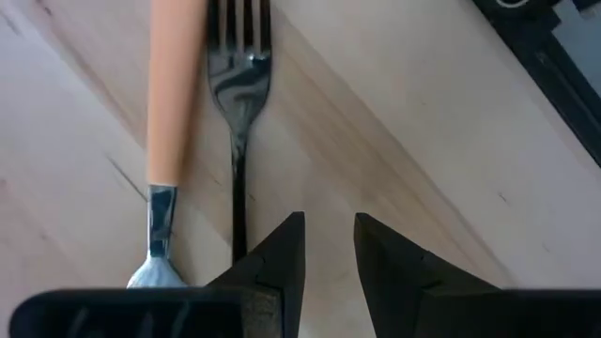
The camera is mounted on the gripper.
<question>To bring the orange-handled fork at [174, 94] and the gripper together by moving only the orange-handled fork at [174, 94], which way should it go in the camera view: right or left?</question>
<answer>Right.</answer>
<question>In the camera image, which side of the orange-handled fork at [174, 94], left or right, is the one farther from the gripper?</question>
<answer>Left.</answer>
